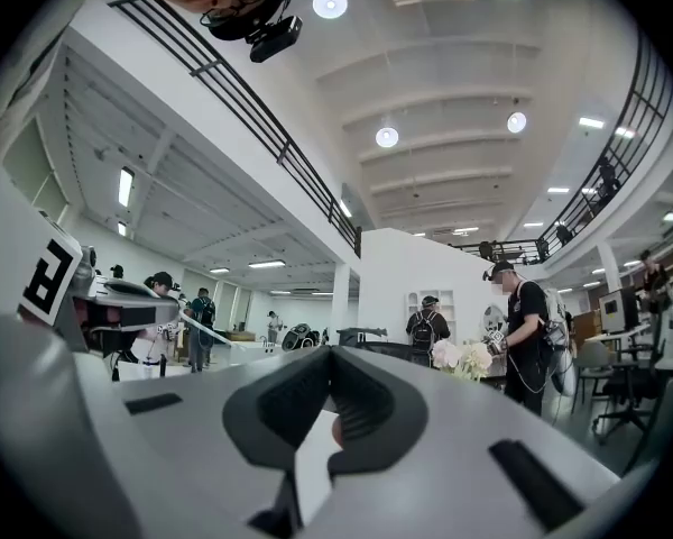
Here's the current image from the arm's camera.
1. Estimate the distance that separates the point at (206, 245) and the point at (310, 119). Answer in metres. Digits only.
4.127
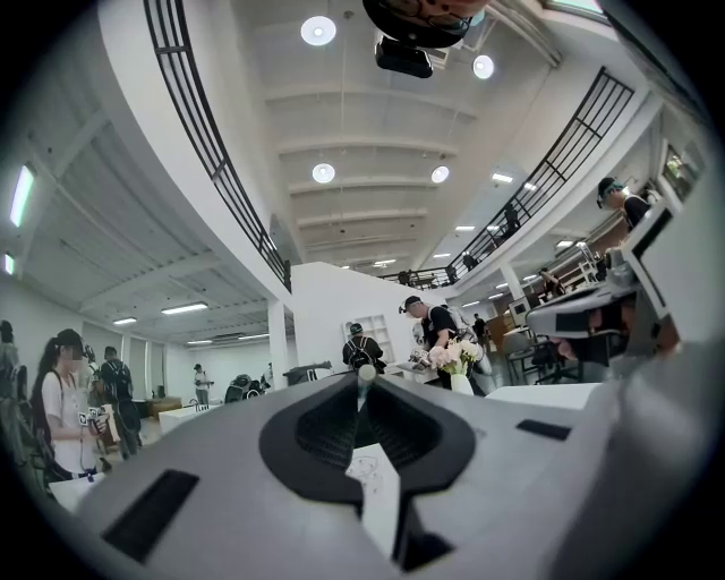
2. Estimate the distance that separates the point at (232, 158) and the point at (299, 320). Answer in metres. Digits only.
3.694
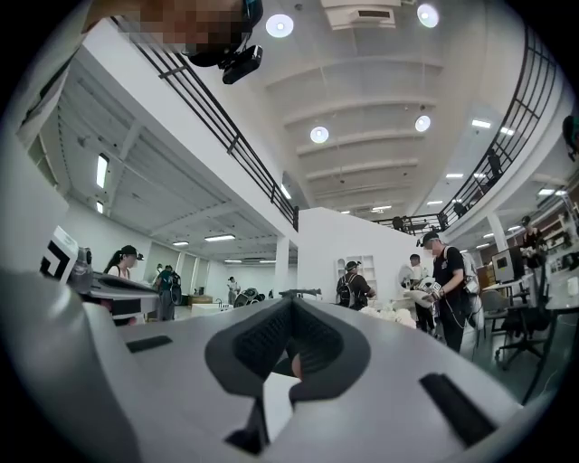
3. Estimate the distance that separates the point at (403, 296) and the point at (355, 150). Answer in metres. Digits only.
5.833
